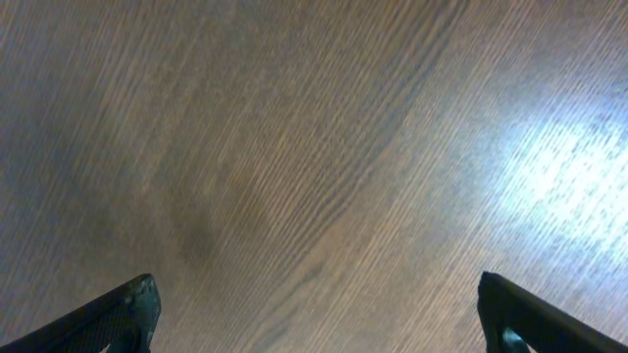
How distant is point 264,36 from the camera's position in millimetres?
204

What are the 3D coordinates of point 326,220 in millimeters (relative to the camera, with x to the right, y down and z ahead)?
(10, 30, 210)

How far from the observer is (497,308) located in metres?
0.082

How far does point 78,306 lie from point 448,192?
27.6 cm

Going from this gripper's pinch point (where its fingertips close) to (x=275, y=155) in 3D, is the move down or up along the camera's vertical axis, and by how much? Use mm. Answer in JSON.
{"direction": "up", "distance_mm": 48}

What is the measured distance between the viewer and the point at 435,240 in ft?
0.672

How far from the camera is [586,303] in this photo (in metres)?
0.199

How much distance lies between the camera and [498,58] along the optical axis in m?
0.191

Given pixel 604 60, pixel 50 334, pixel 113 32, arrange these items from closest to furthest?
pixel 50 334 → pixel 604 60 → pixel 113 32

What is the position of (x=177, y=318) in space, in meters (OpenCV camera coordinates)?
(-0.096, 0.103, 0.227)

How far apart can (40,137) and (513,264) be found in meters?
0.334

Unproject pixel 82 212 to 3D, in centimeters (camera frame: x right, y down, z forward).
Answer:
(-16.4, 2.7, 22.7)

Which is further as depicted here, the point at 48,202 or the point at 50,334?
the point at 48,202

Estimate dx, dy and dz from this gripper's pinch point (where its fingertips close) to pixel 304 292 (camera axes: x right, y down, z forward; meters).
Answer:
(-0.004, 0.045, 0.121)

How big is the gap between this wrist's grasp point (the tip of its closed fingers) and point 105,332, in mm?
52

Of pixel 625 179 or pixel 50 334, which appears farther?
pixel 625 179

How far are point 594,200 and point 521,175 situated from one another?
0.046 m

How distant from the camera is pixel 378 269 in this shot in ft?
0.689

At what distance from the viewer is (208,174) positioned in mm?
215

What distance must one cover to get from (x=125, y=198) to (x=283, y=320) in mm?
140

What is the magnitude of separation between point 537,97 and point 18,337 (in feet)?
1.318

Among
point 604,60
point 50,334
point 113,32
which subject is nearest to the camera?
point 50,334

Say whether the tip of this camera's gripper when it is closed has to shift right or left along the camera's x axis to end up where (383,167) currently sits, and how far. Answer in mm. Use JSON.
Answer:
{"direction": "right", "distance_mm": 46}

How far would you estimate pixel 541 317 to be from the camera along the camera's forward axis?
0.225ft

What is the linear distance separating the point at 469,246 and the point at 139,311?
0.621 ft

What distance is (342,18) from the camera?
198 millimetres
